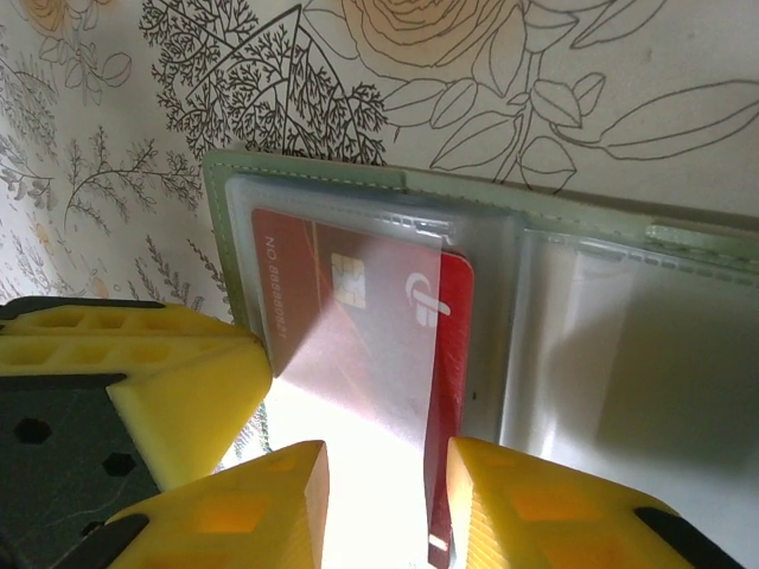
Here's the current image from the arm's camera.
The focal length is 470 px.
Input: To grab the red card near <453, 356>, do I steer left or right?
1) right 2) left
Output: 1) right
Input: In the hand cam, gripper up or down to aim squarely at the red card near <453, 356>?
1) down 2) up
Output: 2) up
